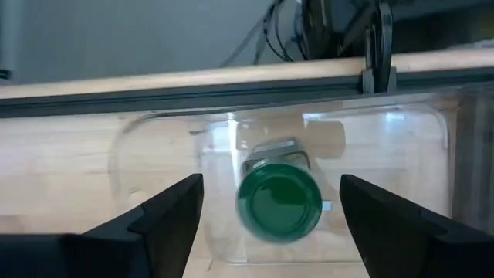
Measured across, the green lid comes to 4.4 centimeters.
